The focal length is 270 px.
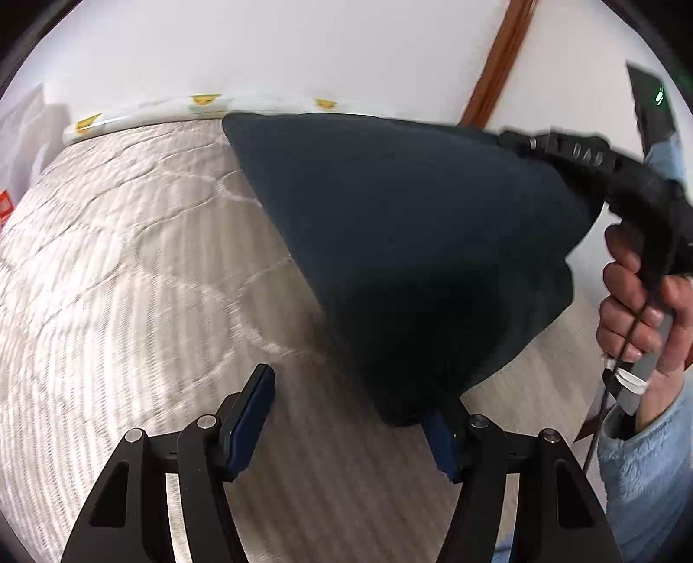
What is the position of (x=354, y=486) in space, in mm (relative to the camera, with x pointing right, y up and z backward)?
(5, -85, -100)

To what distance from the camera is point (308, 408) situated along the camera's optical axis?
0.392 ft

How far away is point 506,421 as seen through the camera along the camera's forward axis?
0.463ft

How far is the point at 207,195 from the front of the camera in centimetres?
20.3

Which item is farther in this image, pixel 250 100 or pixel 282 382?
pixel 250 100

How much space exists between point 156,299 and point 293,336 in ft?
0.283

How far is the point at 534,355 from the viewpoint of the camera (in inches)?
7.50

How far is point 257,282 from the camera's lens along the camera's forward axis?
0.159m

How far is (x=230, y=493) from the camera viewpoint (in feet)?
0.273

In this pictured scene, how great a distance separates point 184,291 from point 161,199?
0.386 feet

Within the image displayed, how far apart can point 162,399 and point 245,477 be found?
5.3 cm

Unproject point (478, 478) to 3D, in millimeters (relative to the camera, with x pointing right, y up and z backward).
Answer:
(34, -45, -50)

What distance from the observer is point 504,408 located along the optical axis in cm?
14.7

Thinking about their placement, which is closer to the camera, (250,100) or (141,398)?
(141,398)

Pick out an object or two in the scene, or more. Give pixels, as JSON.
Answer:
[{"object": "light blue fleece sleeve", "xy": [649, 476]}]

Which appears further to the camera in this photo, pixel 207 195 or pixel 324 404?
pixel 207 195

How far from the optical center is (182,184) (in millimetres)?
207
